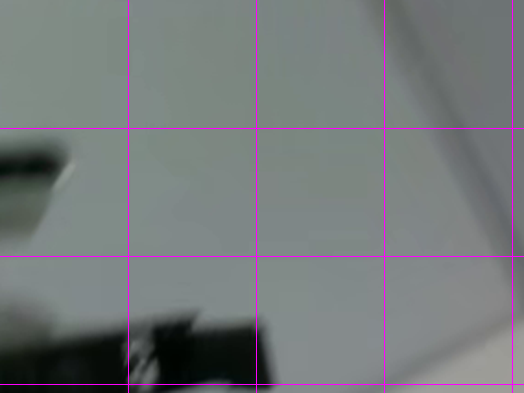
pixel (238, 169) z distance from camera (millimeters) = 968
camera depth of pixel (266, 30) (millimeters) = 967
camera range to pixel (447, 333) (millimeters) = 1043
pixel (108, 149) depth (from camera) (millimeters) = 931
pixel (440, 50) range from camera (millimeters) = 966
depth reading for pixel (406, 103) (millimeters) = 1013
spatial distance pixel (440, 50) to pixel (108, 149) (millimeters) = 294
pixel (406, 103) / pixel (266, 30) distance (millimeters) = 146
